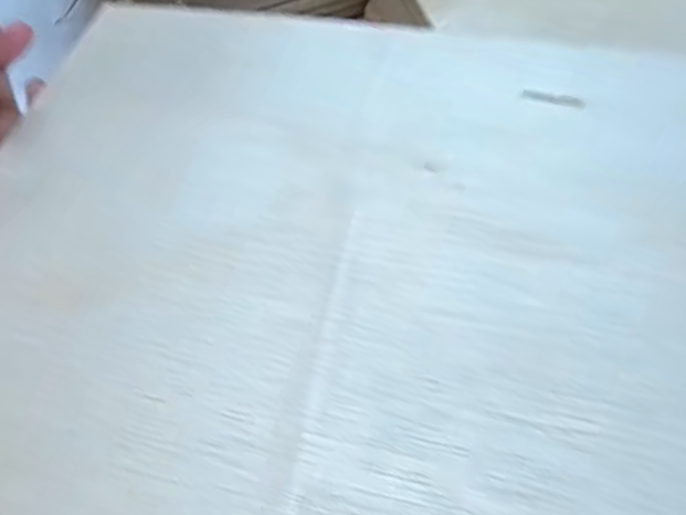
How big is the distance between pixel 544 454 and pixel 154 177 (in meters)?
0.170

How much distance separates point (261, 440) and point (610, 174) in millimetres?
180

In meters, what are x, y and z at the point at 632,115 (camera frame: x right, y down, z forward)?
(0.119, -0.063, 0.376)

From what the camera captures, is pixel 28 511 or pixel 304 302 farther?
pixel 304 302

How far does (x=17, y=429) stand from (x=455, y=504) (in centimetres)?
12.9

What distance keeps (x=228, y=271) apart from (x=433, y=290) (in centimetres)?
7.2

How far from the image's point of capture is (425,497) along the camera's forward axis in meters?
0.249

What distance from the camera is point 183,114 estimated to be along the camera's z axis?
35.4 centimetres

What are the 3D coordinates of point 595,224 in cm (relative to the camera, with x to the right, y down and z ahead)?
(8.9, -1.5, 32.7)

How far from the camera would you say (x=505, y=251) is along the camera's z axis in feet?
1.029

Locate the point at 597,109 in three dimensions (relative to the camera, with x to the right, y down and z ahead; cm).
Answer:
(10.6, -6.6, 37.6)

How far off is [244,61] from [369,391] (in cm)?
18.2

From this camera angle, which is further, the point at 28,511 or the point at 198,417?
the point at 198,417

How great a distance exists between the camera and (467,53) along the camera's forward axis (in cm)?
40.4

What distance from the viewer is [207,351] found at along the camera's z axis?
278 millimetres

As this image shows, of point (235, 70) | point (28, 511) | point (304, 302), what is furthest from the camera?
point (235, 70)

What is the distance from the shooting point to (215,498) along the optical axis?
244mm

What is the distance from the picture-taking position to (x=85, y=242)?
0.987ft

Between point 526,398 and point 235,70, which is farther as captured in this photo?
point 235,70

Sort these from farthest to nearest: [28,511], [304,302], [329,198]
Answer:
[329,198], [304,302], [28,511]

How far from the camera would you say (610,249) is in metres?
0.319

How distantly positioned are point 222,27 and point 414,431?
233mm

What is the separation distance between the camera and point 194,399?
265 millimetres
